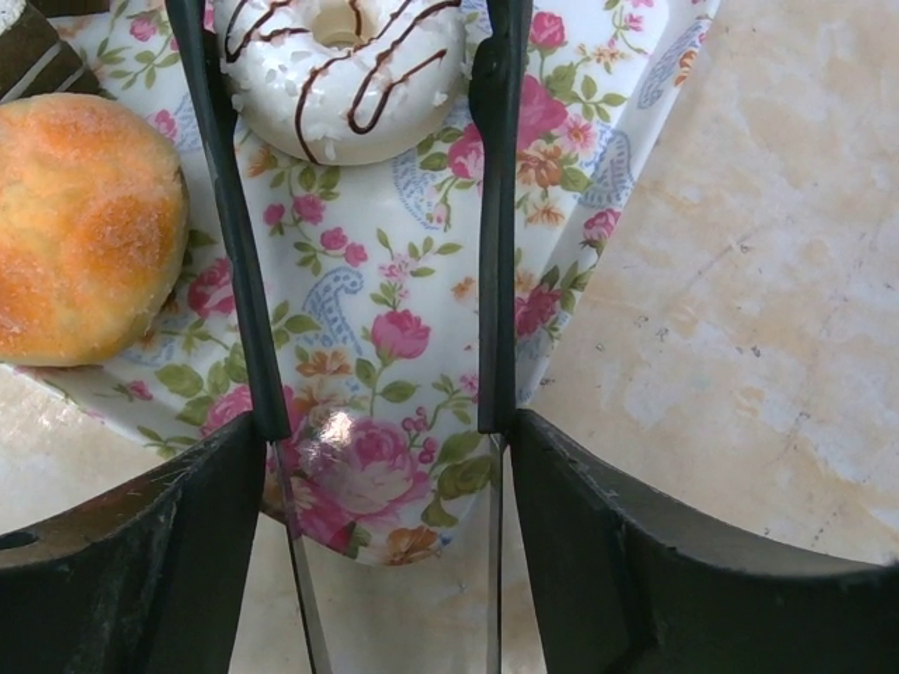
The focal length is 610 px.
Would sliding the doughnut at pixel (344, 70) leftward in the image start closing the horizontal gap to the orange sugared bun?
yes
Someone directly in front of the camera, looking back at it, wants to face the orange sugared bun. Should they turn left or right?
right
